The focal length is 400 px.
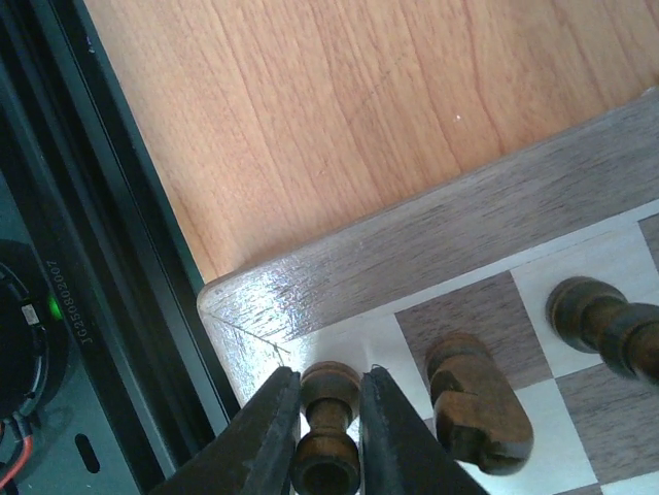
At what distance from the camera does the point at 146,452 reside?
152mm

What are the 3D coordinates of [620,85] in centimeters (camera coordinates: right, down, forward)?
(8.2, -4.6, 11.2)

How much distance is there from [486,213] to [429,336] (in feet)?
0.112

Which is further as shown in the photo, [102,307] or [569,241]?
[102,307]

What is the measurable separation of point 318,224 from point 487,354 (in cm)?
6.3

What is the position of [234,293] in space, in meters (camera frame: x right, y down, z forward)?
(-0.026, 0.013, 0.111)

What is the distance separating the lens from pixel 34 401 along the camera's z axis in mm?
141

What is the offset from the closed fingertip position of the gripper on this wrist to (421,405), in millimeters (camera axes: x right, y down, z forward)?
(23, 8, 11)

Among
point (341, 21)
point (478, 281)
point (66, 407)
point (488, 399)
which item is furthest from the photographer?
point (66, 407)

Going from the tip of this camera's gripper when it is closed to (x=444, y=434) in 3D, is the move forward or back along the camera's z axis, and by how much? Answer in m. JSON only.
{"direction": "back", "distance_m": 0.021}

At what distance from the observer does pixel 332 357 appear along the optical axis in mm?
109

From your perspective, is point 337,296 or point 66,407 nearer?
point 337,296

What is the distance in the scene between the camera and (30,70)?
0.502 ft

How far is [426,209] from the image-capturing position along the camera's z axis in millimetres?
101

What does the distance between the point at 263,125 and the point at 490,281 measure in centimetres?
8.3

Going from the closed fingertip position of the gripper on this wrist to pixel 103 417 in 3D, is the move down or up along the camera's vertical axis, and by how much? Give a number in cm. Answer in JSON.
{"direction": "down", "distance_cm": 2.8}

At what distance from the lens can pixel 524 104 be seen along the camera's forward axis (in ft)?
0.384

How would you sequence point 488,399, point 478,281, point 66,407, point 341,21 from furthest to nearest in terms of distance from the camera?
1. point 66,407
2. point 341,21
3. point 478,281
4. point 488,399

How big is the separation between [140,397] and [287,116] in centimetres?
11.8

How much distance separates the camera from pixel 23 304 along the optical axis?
0.447 ft

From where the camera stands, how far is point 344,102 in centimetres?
12.5

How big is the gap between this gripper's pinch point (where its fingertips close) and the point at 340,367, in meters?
0.010

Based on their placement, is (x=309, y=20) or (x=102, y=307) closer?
(x=309, y=20)

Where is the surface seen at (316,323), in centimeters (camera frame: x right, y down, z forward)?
(-0.4, 2.0, 10.9)

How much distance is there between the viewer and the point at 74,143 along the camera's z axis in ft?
0.524

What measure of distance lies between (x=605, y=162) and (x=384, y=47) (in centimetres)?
6.9
